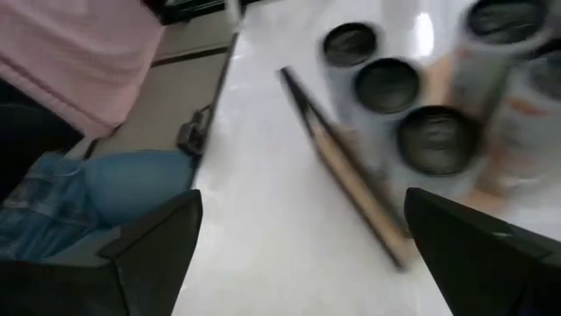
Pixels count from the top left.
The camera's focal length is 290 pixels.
Assess if the point at (301, 290) is at a larger distance from the camera than the point at (391, 105). Reply YES or NO.
YES.
Of the point at (386, 251) and the point at (102, 62), which lies nearer to the camera?
point at (386, 251)
Camera distance of the point at (344, 168) (centimetres)? Roughly is fine. Number only.
36
